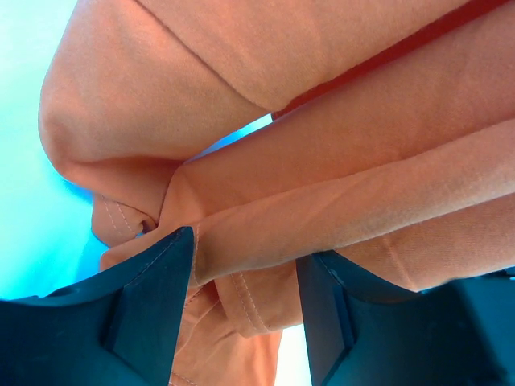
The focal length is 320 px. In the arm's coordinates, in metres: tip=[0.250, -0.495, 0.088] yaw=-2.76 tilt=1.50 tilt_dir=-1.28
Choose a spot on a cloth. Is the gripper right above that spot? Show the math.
Cloth: pixel (389, 172)
Spot straight below the gripper: (164, 261)
Gap right in the picture: about -0.011 m (as if seen from straight overhead; perspective puts the point's pixel right of the landing spot)
Gap up in the picture: about -0.004 m
Picture right, in the arm's axes = (cos(yaw), sin(yaw)) = (cos(-2.76), sin(-2.76)) = (-0.928, -0.372)
Picture up, in the arm's axes = (-sin(yaw), cos(yaw)) = (0.372, -0.928)
Move = gap right * picture right + gap up * picture up = -0.011 * (-0.928, -0.372) + (-0.004) * (0.372, -0.928) = (0.009, 0.008) m
Target = tip + move = (0.250, -0.495) + (0.009, 0.008) = (0.259, -0.487) m
Length of the move = sqrt(0.009^2 + 0.008^2) = 0.012 m
Lined up (within 0.02 m)? 0.012 < 0.02, so yes
